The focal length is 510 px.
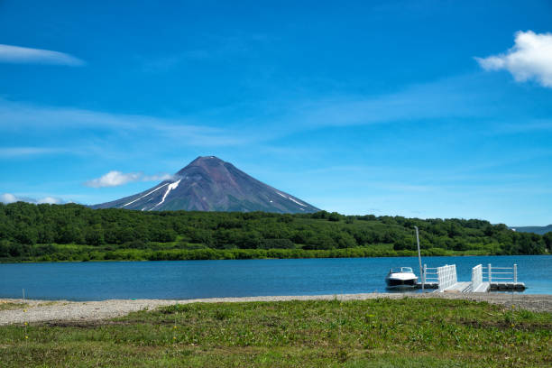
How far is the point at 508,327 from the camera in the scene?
1491 centimetres

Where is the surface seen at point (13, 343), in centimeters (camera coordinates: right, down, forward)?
(-695, 421, 1345)

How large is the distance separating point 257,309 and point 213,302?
5.61m

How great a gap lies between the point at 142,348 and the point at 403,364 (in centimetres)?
641

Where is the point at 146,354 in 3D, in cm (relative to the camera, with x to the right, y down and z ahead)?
(-306, 402, 1203)

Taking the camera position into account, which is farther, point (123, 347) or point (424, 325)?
point (424, 325)

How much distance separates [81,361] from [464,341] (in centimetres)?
926

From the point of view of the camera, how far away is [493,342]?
12.9 m

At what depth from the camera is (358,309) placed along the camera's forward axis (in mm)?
19469

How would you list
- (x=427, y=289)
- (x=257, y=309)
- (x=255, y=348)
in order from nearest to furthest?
(x=255, y=348), (x=257, y=309), (x=427, y=289)

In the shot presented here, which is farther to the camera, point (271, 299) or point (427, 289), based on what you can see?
point (427, 289)

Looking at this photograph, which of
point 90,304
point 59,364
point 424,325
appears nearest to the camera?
point 59,364

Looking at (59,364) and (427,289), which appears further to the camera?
(427,289)

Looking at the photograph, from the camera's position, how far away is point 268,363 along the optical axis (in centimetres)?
1093

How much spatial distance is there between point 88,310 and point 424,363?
17885 mm

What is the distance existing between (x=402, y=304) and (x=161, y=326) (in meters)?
10.4

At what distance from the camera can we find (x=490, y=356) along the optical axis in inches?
444

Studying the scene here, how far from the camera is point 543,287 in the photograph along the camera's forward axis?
4419 centimetres

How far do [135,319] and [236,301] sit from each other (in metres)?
9.33

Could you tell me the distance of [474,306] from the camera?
20.5 m

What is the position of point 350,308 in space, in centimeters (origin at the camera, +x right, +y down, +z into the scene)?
(291, 488, 1986)

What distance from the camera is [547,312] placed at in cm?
1825

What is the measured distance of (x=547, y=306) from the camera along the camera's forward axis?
20.5 m
